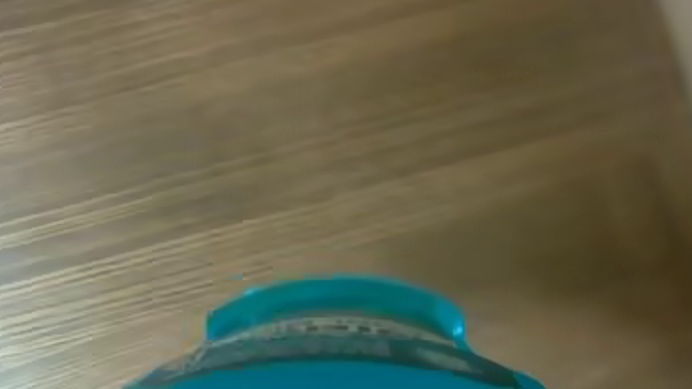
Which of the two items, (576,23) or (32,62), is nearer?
(32,62)

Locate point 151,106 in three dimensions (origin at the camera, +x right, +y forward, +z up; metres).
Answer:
(-0.095, 0.297, 0.043)

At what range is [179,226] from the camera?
29.1 cm

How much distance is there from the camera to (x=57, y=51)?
0.965 ft

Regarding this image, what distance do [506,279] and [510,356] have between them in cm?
3.9

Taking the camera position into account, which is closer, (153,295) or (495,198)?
(153,295)

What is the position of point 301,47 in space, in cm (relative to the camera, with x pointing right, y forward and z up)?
(-2.3, 31.3, 7.4)

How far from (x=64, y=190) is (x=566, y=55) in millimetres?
266

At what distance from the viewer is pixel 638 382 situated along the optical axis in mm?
314

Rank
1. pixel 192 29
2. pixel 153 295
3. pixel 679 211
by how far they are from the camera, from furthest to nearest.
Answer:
pixel 679 211 → pixel 192 29 → pixel 153 295

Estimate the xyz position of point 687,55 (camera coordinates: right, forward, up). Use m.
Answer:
(0.184, 0.337, 0.075)

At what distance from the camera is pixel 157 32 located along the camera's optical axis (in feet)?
0.994

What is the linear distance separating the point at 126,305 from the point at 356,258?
112 millimetres

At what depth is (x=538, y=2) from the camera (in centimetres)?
33.5

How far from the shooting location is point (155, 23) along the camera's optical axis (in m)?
0.303

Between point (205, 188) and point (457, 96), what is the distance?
13.7cm

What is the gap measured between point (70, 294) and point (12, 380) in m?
0.047

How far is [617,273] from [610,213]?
0.032m

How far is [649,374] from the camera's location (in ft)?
1.034

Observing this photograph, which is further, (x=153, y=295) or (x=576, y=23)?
(x=576, y=23)

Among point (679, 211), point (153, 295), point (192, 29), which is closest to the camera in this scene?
point (153, 295)

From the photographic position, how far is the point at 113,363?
27.8cm

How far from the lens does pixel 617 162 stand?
32.9cm
